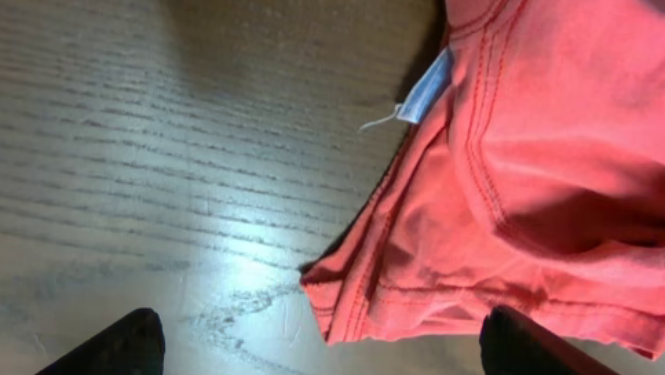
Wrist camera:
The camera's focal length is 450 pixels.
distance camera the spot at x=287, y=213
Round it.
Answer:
Depth: 19 centimetres.
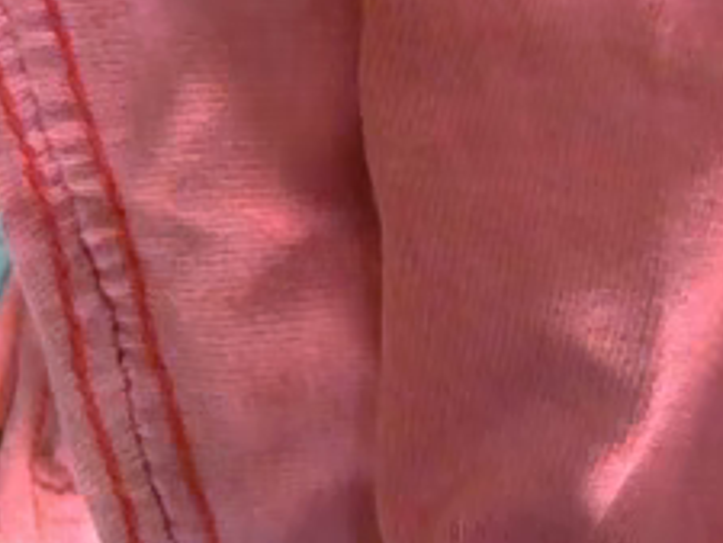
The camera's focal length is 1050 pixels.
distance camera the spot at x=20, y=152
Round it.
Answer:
Depth: 13 centimetres.
